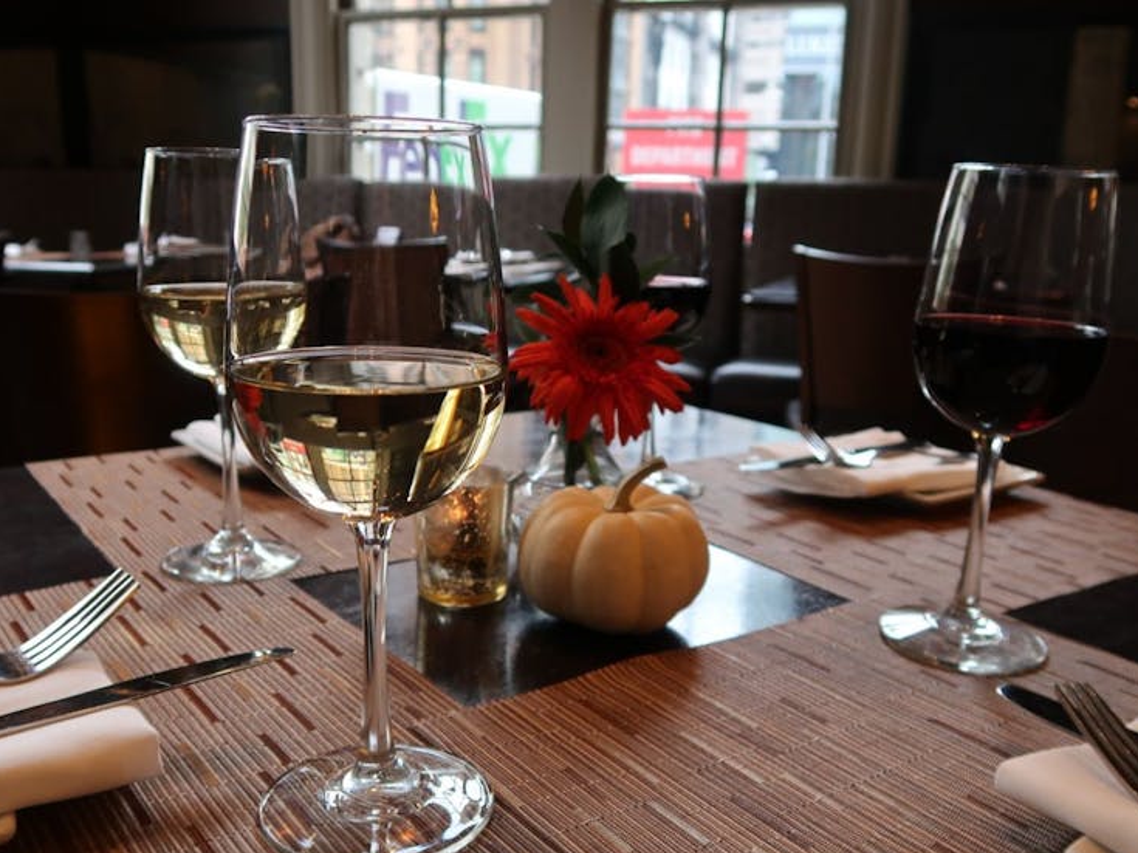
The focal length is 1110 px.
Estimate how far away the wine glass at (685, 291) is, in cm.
108.7
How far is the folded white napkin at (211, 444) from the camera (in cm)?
113.8
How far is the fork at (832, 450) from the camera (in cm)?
114.7
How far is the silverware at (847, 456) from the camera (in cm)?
115.0
